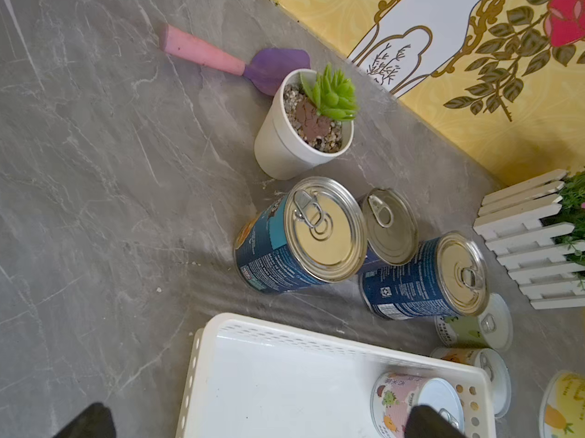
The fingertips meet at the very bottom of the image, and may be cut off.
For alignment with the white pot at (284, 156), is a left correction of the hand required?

No.

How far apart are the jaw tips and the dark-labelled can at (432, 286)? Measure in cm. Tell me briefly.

28.3 centimeters in a straight line.

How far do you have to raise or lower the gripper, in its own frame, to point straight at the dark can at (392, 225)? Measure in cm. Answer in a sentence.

You'd move 3.0 centimeters down.

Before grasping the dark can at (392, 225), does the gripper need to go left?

No.

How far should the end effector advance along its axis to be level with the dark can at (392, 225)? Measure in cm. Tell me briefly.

Around 21.5 centimeters forward.

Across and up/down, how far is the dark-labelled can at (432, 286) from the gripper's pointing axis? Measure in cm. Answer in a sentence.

It's 18.0 centimeters right and 8.7 centimeters down.

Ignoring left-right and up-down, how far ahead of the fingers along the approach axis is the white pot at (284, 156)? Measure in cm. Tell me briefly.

Approx. 27.2 centimeters.

